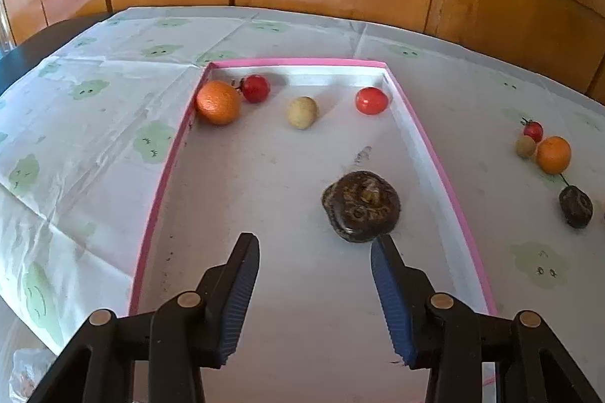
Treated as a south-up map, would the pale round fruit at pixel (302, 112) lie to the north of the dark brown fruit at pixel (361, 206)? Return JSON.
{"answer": "no"}
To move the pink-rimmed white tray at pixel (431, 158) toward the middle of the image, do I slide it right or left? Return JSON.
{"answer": "left"}
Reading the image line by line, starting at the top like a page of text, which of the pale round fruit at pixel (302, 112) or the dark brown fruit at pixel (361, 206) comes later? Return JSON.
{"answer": "the dark brown fruit"}
